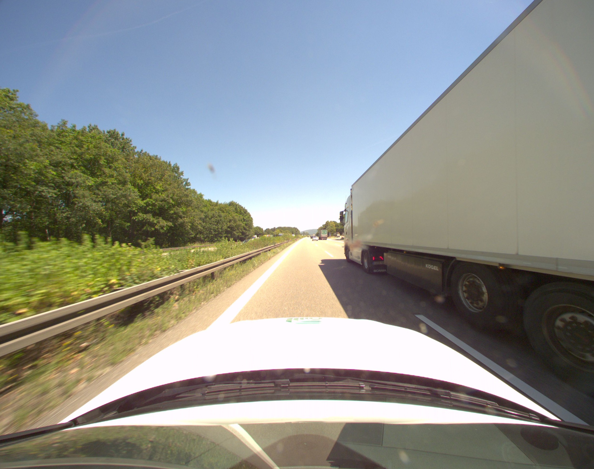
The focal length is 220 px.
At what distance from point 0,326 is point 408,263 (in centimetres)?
658

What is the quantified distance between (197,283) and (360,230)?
6557mm

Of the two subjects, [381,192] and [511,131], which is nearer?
[511,131]

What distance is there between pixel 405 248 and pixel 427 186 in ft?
5.49

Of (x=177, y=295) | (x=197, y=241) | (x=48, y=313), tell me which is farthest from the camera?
(x=197, y=241)

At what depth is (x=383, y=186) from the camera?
269 inches

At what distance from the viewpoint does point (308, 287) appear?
6511mm

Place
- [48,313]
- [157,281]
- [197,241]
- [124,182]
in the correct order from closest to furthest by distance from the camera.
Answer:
[48,313], [157,281], [124,182], [197,241]

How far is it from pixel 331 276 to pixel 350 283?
58.3 inches

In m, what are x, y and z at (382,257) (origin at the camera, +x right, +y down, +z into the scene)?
(2.70, 0.79, 7.39)

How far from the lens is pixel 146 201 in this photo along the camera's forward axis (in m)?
37.7

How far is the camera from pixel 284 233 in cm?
5462

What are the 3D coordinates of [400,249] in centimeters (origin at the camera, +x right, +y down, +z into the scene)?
(250, 39, 558)

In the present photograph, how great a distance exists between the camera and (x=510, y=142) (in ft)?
8.77

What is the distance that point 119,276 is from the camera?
13.1ft

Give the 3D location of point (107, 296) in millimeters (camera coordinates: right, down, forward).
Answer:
(-3346, 1076, 3835)

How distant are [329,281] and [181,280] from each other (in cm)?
434

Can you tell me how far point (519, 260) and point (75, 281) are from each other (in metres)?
5.85

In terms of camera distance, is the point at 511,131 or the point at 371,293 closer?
the point at 511,131

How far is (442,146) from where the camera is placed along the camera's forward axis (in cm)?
399

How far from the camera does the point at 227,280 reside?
7.71 meters

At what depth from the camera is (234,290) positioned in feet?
20.4

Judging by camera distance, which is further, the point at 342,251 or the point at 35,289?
the point at 342,251
